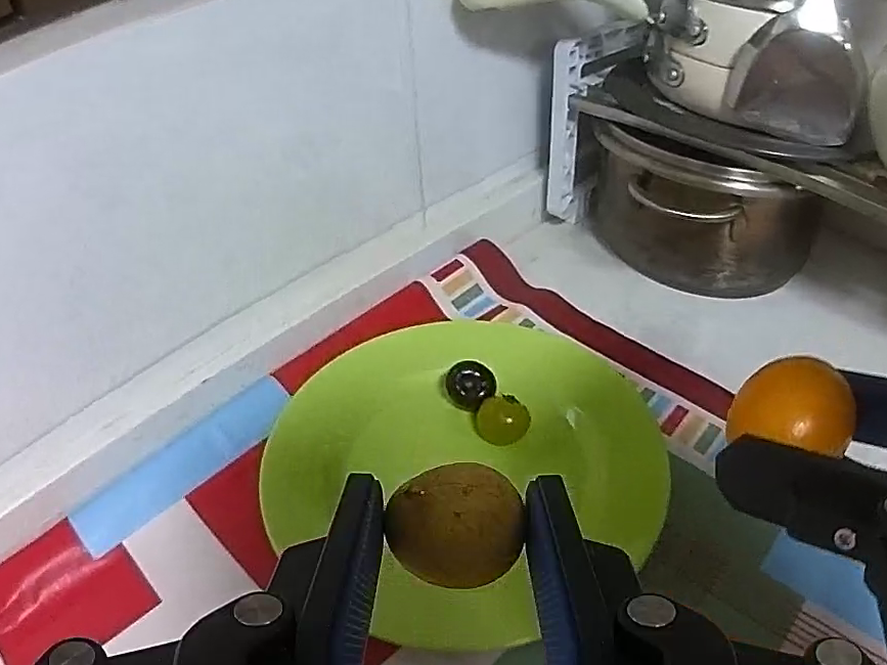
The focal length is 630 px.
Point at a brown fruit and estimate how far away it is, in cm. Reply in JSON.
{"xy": [457, 518], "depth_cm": 11.0}
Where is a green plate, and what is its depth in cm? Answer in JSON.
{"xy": [378, 412], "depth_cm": 37.6}
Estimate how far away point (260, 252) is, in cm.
36.7
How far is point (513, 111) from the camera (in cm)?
48.2
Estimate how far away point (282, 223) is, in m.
0.370
